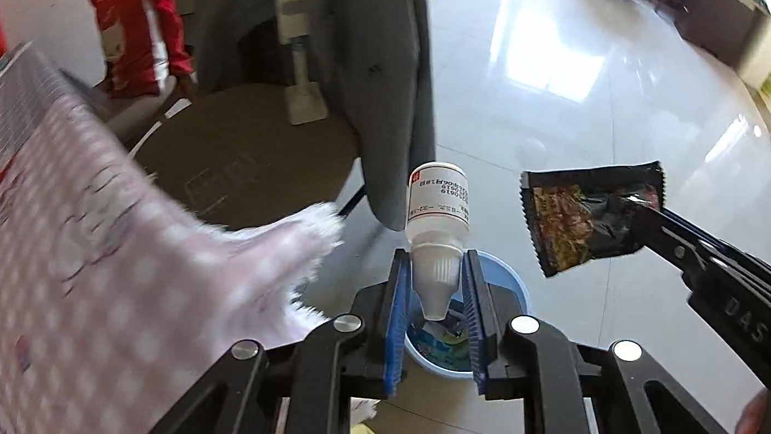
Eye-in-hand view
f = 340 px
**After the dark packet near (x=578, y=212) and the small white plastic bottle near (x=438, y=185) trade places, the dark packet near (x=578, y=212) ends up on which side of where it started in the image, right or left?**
Left

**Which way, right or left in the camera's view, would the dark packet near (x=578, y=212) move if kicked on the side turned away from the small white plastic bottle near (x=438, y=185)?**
Left

